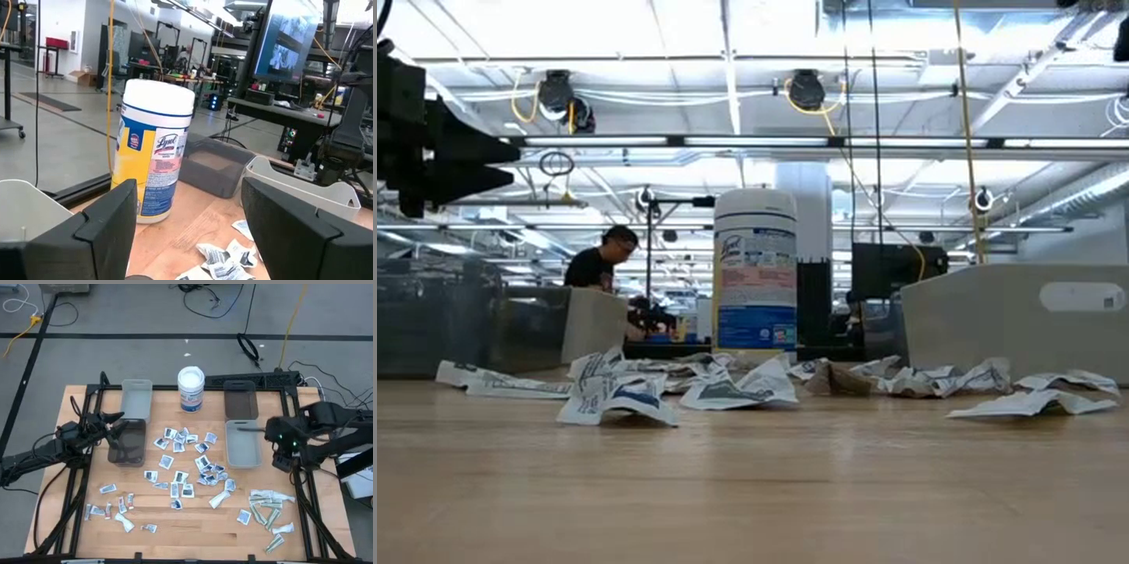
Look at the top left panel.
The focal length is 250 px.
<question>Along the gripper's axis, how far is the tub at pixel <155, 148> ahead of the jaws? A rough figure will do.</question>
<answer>23 cm</answer>
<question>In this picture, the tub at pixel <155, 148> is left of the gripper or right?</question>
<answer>Left</answer>
